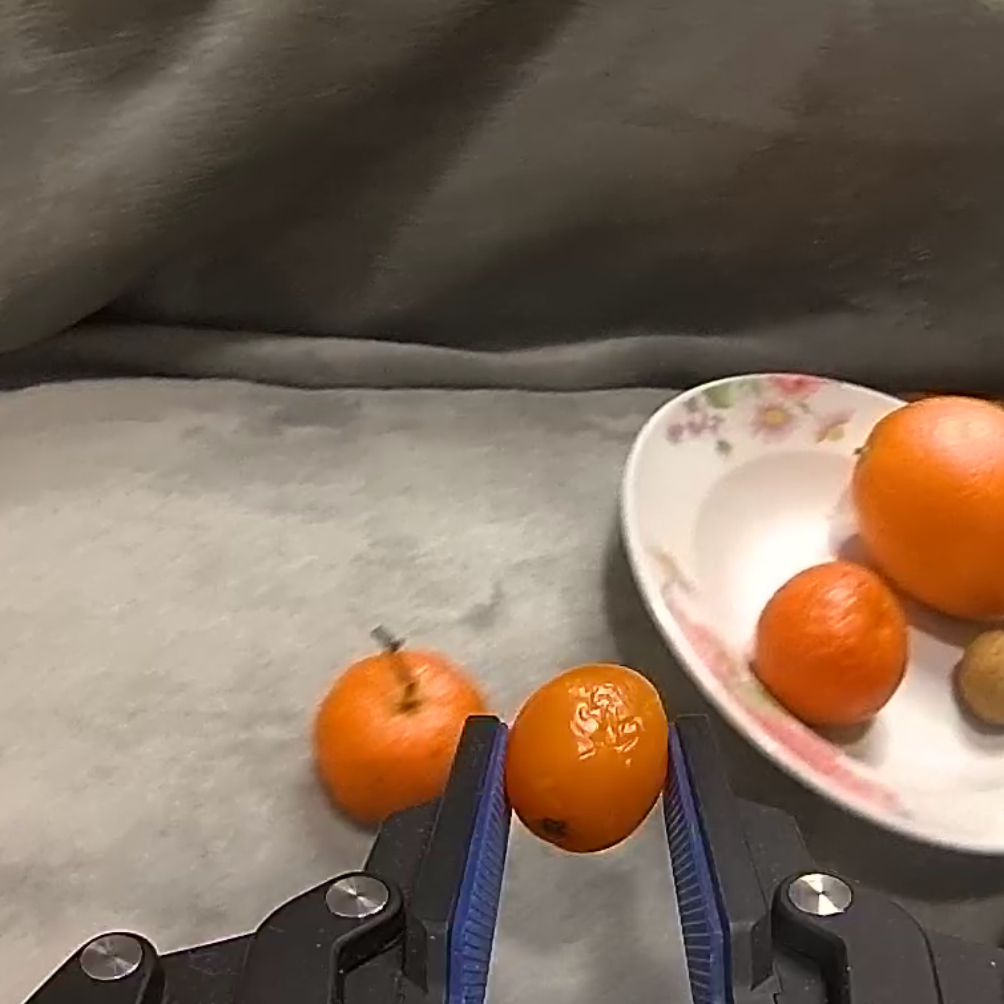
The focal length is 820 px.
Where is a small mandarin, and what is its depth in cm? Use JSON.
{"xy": [588, 758], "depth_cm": 10.7}
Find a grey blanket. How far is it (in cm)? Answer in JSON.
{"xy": [339, 87], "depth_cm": 19.4}
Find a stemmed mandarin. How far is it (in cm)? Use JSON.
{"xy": [392, 732], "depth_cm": 14.8}
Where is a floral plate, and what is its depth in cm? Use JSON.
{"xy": [884, 805], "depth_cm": 15.9}
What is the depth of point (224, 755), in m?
0.16
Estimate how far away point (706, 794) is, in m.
0.10
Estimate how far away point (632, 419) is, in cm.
28.3
